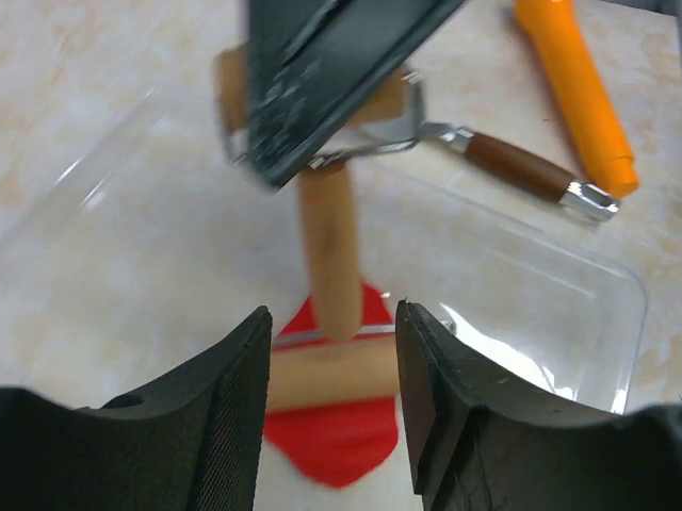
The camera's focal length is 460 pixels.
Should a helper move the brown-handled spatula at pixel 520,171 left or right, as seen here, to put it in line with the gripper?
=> left
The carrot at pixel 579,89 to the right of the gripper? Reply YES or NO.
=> YES
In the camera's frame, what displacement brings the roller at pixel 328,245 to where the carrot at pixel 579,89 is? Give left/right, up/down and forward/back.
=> 19 centimetres to the right; 13 centimetres up; 18 centimetres forward
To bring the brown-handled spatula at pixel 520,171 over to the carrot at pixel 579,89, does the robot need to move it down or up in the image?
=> up
